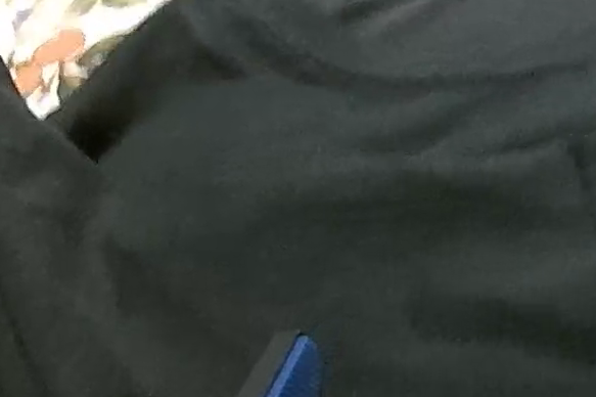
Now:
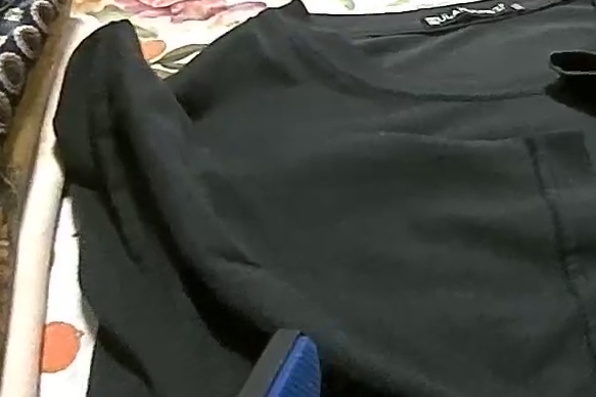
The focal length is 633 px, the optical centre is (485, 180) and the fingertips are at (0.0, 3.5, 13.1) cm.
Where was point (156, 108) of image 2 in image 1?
[16, 171]
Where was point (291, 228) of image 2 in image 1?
[242, 304]
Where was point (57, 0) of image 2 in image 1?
out of view
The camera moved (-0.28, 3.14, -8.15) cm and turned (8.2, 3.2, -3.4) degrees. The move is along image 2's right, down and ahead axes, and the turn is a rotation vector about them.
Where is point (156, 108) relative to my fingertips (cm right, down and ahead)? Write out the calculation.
In image 1: (16, 171)
Lens distortion: too large to triangulate
Depth ≈ 19.8 cm
Right of the camera ≈ -11.4 cm
Down from the camera ≈ -2.5 cm
From the fingertips = (right, down, depth) − fingertips = (-11.4, -2.5, 19.8) − (0.0, 3.5, 13.1) = (-11.4, -6.0, 6.7) cm
Would the fingertips close on that exact spot? no
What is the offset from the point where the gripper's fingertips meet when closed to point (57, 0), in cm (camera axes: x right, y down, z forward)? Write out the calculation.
In image 1: out of view, so can't triangulate
Depth ≈ 20.8 cm
Right of the camera ≈ -17.5 cm
Down from the camera ≈ -7.4 cm
From the fingertips = (right, down, depth) − fingertips = (-17.5, -7.4, 20.8) − (0.0, 3.5, 13.1) = (-17.5, -10.9, 7.7) cm
Would the fingertips close on that exact spot? no
